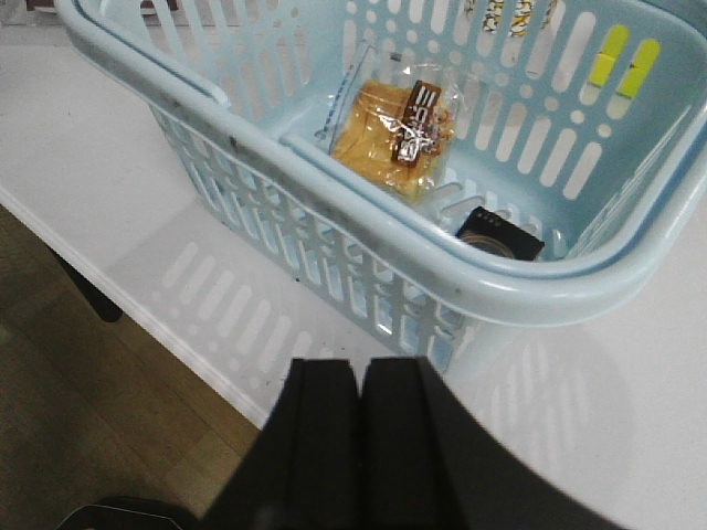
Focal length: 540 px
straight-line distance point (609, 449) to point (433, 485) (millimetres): 309
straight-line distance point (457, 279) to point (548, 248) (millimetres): 245
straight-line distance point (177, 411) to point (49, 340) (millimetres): 362
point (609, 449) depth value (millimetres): 335
